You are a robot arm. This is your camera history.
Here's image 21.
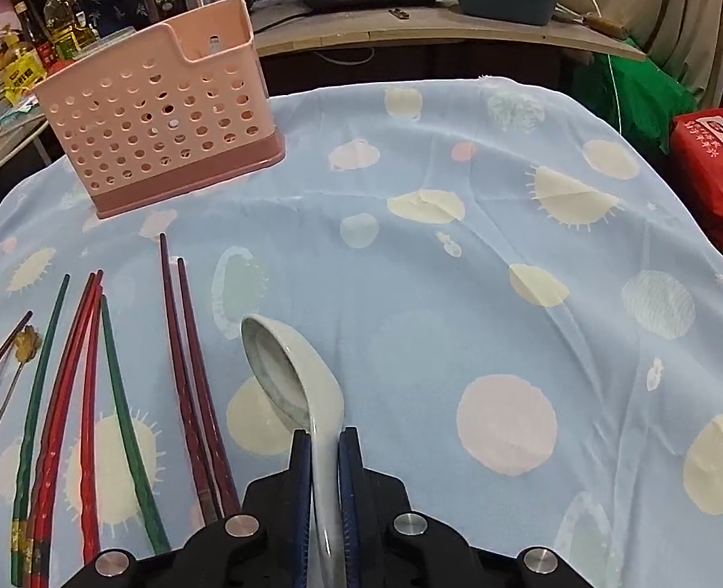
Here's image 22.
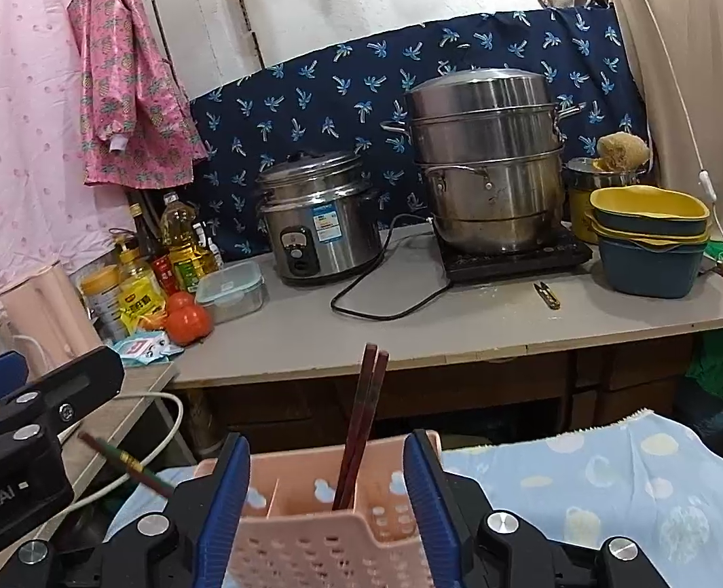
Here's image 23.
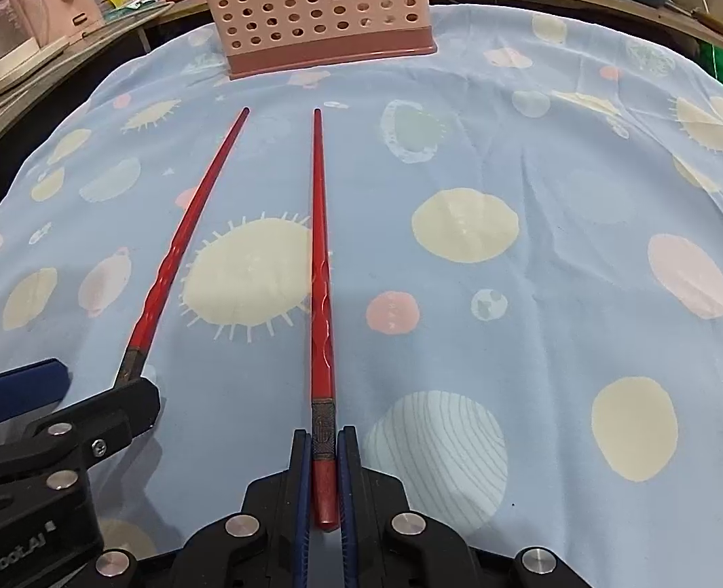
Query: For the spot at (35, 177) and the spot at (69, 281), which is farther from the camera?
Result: the spot at (35, 177)
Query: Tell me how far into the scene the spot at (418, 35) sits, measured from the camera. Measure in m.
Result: 0.306 meters
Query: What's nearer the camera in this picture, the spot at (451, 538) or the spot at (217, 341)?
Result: the spot at (451, 538)
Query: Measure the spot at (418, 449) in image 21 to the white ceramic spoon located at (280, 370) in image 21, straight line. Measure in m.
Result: 0.067 meters
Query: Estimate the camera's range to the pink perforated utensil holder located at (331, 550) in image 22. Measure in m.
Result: 0.237 meters
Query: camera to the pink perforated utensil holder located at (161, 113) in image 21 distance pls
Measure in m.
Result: 0.283 meters
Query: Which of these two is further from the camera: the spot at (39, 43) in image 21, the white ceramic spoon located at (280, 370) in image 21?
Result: the spot at (39, 43) in image 21
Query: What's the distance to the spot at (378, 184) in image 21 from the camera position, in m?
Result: 0.299 meters
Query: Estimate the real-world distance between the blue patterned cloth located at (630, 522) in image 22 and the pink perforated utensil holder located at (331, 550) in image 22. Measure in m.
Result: 0.254 meters
